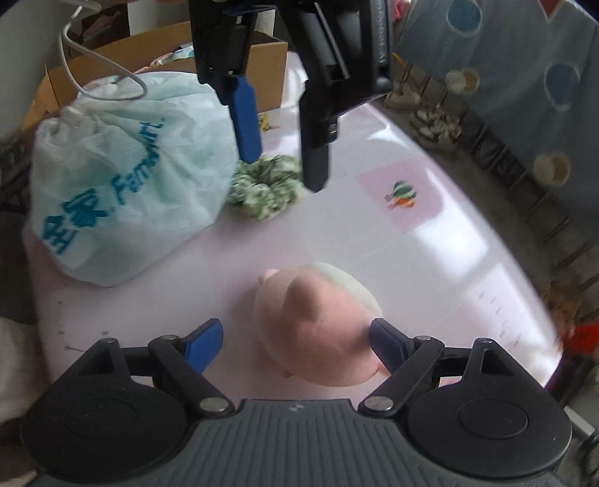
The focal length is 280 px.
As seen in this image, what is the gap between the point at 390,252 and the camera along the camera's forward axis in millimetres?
275

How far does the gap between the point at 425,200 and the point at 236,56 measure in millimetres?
276

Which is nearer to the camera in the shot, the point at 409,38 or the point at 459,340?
the point at 459,340

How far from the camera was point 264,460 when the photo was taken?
0.128 ft

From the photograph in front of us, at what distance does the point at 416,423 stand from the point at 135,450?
2.28 inches

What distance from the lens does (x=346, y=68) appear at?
0.332 ft

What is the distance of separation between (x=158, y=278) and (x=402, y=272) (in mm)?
227

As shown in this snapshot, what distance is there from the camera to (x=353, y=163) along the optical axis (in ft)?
1.109

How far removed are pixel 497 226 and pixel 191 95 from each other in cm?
116.9

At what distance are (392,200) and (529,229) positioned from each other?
1165 millimetres

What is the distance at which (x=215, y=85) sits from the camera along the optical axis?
5.91 inches

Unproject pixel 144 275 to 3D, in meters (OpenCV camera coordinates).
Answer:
(-0.138, 0.028, 0.223)

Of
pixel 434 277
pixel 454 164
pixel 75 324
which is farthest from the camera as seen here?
pixel 454 164

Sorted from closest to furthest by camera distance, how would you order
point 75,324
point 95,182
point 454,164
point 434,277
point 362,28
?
point 362,28 < point 95,182 < point 75,324 < point 434,277 < point 454,164

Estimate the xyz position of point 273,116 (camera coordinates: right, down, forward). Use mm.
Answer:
(-37, -184, 378)

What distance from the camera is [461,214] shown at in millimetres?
323

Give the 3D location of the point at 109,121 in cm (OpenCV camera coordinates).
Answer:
(-13.1, -8.7, 15.1)

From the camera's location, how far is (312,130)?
5.67 inches

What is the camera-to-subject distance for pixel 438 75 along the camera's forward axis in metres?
1.103

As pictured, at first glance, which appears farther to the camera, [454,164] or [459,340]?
[454,164]

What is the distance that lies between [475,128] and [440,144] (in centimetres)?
26.3

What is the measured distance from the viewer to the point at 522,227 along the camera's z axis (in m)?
0.978

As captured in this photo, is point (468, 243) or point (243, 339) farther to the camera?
point (468, 243)
